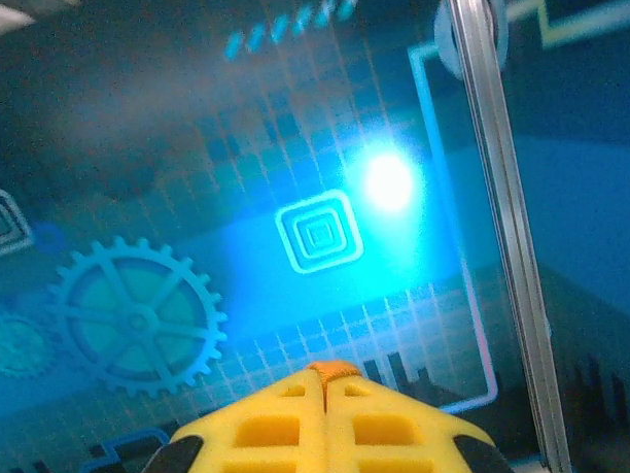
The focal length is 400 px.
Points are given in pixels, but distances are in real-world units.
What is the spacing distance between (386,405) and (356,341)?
24.29 inches

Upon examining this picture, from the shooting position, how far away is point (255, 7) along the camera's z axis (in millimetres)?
520

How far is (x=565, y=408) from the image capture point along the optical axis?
2.152 ft

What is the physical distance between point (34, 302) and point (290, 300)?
406 millimetres

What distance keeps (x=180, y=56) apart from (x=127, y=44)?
0.229 feet

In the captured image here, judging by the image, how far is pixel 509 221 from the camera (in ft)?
1.899

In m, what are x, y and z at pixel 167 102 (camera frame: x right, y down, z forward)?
(-0.202, -0.183, 0.554)

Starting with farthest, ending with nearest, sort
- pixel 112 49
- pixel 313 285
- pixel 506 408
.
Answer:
pixel 506 408 → pixel 313 285 → pixel 112 49

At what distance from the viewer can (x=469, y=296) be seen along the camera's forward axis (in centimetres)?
64.6

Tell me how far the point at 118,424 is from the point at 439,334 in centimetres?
58.0

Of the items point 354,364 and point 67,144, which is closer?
point 67,144

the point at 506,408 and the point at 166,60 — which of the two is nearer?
the point at 166,60

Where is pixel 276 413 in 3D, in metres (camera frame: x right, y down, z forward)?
(-0.007, 0.031, 0.071)

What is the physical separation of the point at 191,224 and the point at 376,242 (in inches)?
11.02

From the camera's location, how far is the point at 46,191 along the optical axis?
1.922 feet

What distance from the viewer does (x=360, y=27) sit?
1.738 feet

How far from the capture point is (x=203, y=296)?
2.105ft

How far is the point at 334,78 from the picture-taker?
548 millimetres

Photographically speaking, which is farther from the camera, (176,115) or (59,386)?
(59,386)

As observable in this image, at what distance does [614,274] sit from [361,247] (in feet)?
1.046

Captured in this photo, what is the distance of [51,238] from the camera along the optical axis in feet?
1.993

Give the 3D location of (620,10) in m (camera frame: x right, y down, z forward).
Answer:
(0.235, -0.173, 0.306)

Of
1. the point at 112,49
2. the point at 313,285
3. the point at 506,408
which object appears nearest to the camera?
the point at 112,49
